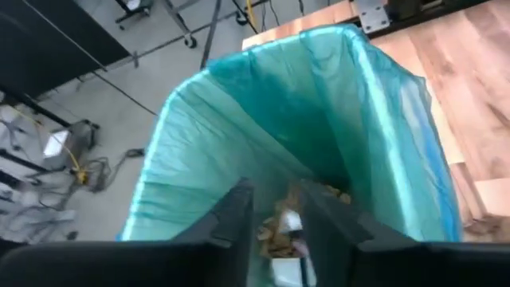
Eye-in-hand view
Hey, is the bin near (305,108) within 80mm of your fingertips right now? No
